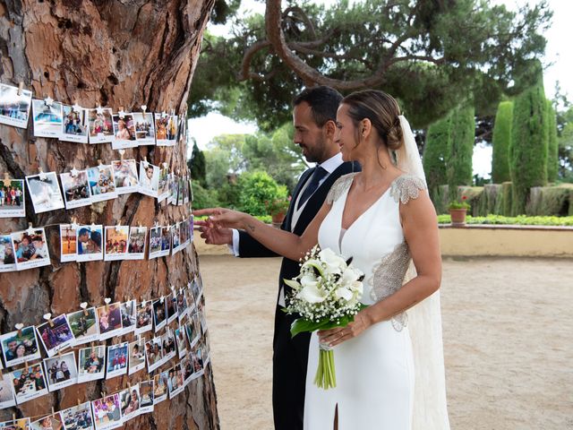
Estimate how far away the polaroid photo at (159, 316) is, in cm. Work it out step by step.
Opposite edges: (159, 297), (160, 329)
True size ≈ 11.9 cm
Size in the image = √((160 − 159)² + (329 − 297)²) = 32 px
Focal length ≈ 610 px
Depth = focal length × true size ÷ size in the image = 610 × 11.9 ÷ 32 = 226.8 cm
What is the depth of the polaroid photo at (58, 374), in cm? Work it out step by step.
Opposite edges: (58, 355), (65, 387)
True size ≈ 10.8 cm
Size in the image = √((65 − 58)² + (387 − 355)²) = 33 px
Depth = focal length × true size ÷ size in the image = 610 × 10.8 ÷ 33 = 199.6 cm
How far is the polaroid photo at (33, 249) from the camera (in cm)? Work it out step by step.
Opposite edges: (28, 228), (35, 268)
True size ≈ 12.6 cm
Size in the image = √((35 − 28)² + (268 − 228)²) = 41 px
Depth = focal length × true size ÷ size in the image = 610 × 12.6 ÷ 41 = 187.5 cm
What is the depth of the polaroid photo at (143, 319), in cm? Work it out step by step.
Opposite edges: (143, 300), (143, 333)
True size ≈ 12.1 cm
Size in the image = 333 − 300 = 33 px
Depth = focal length × true size ÷ size in the image = 610 × 12.1 ÷ 33 = 223.7 cm
